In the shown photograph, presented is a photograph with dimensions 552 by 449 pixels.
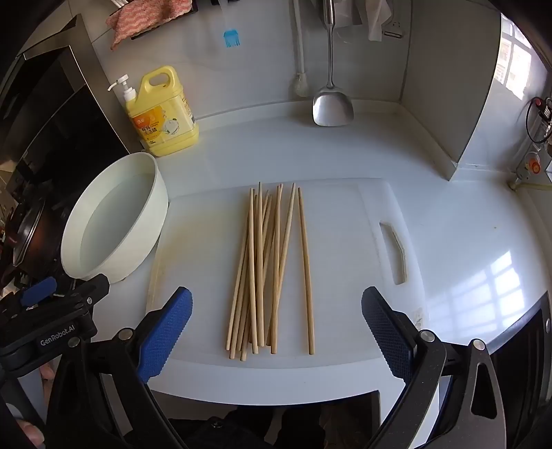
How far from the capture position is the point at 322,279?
256 mm

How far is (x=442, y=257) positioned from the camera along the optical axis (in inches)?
10.04

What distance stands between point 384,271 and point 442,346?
0.21m

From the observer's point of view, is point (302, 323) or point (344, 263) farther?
point (344, 263)

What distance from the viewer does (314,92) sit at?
0.42 meters

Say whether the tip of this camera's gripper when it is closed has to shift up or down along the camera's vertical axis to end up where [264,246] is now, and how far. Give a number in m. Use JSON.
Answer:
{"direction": "up", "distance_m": 0.023}

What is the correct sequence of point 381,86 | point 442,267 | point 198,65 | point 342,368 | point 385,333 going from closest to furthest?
point 385,333
point 342,368
point 442,267
point 198,65
point 381,86

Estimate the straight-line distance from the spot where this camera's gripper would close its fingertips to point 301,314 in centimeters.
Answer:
12.4

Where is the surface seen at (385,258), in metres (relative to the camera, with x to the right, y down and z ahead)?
(0.146, 0.030, 0.259)

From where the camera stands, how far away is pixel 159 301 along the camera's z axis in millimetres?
265

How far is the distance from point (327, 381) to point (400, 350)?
7.09 inches

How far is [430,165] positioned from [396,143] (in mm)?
91

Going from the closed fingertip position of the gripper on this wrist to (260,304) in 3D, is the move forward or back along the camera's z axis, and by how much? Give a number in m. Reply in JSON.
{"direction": "forward", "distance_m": 0.106}

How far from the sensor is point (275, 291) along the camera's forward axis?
245 mm

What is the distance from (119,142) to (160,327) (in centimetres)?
55.4

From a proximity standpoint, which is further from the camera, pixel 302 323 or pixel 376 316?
pixel 302 323

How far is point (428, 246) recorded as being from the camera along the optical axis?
268mm

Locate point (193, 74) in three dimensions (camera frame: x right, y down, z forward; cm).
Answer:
(-19.5, -37.3, 35.6)

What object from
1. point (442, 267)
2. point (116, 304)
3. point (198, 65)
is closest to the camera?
point (442, 267)

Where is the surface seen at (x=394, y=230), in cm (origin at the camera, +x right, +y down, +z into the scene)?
(17.2, -0.8, 27.9)

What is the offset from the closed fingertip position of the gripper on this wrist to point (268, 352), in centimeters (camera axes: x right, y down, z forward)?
(-1.1, 9.8, 9.0)

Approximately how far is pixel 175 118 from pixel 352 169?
0.39 metres

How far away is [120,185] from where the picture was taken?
397mm

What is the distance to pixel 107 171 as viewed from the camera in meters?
0.36

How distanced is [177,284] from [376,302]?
268mm

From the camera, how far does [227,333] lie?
0.751 feet
